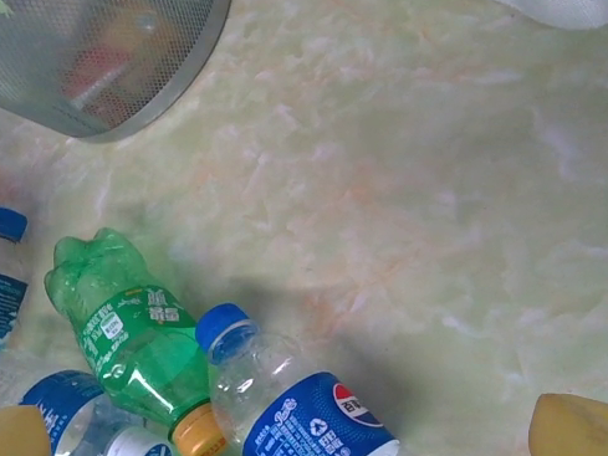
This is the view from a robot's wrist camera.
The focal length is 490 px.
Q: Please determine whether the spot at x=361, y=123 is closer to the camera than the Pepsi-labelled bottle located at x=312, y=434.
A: no
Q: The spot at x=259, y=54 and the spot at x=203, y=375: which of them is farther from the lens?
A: spot at x=259, y=54
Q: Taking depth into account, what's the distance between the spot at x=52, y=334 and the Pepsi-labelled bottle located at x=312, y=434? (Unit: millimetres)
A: 258
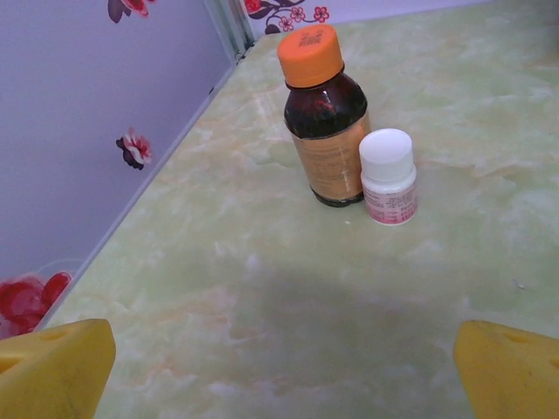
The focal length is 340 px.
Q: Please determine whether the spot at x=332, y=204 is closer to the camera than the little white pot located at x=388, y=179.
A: no
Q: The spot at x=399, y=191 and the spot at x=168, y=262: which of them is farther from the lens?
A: spot at x=168, y=262
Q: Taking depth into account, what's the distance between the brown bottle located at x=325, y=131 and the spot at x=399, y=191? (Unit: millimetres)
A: 49
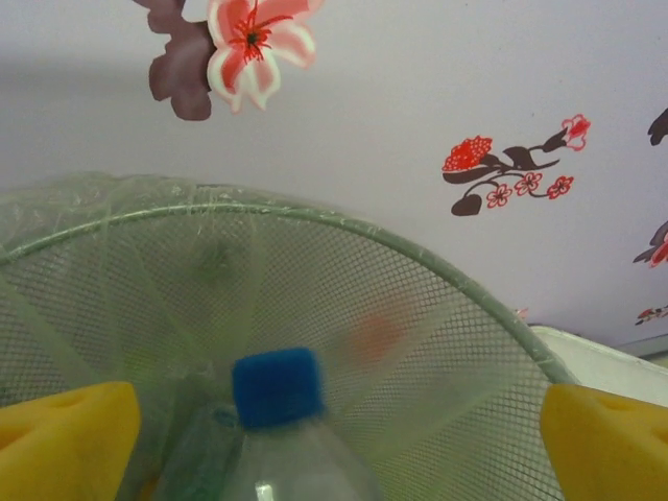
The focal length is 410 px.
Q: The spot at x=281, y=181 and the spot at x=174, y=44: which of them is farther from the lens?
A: spot at x=281, y=181
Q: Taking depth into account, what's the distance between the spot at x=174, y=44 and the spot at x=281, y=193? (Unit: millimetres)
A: 92
